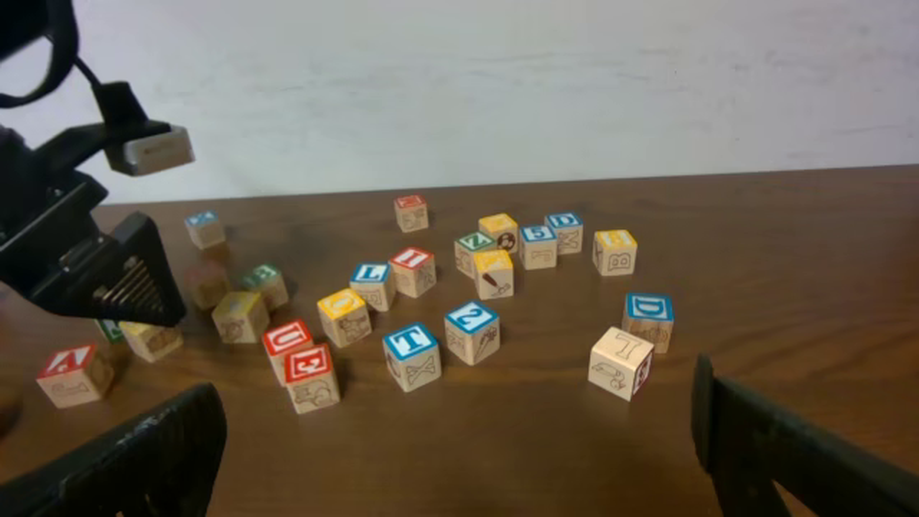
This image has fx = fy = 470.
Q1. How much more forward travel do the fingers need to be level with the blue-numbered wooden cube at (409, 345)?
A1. ~7.5 inches

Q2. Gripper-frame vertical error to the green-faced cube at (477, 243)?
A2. down by 3.8 inches

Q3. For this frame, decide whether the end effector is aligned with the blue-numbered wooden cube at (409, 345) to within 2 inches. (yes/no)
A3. no

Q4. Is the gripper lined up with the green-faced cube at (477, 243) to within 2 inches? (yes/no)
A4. no

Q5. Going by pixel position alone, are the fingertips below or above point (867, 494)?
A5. above

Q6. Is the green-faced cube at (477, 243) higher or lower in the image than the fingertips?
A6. higher

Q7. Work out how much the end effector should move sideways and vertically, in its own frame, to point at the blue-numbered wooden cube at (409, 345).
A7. left by 1.3 inches, down by 4.5 inches

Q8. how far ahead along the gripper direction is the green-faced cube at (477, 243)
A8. ~12.7 inches

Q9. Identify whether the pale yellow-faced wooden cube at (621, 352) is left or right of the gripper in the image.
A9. right

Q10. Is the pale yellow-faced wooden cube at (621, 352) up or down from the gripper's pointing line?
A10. down

